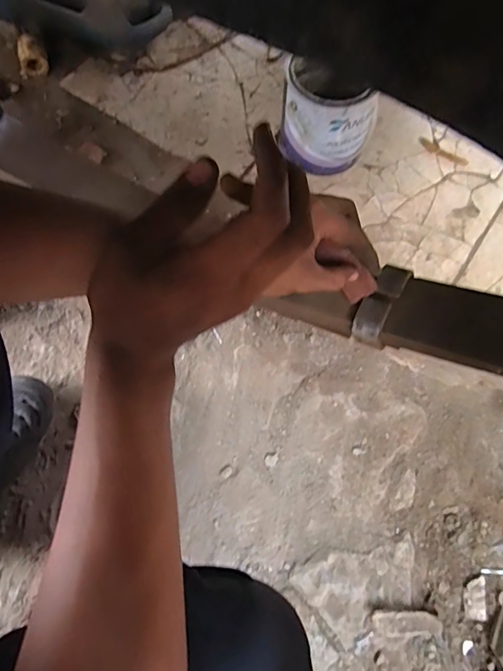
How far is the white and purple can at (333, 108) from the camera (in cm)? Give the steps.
Endpoints: (321, 63), (321, 176)
True span ≈ 18.8 cm
Span in pixels = 176 - 63 = 113 px
Focal length ≈ 450 px
Distance = focal length * true span / span in pixels = 450 * 18.8 / 113 = 74.9 cm
